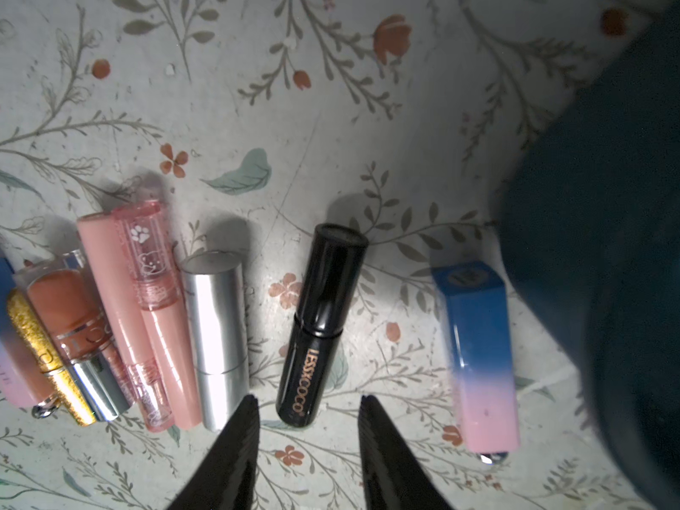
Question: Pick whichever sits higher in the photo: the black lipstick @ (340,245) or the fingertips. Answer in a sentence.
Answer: The black lipstick @ (340,245) is higher in the photo.

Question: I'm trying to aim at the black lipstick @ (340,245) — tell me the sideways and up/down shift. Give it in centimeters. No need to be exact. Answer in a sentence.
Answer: Move 1 cm right and 5 cm up.

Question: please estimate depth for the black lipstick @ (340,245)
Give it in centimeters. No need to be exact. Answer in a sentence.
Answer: I'd estimate 10 cm.

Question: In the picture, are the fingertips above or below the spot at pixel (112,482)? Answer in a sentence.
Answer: In the picture, the fingertips are above the spot at pixel (112,482).

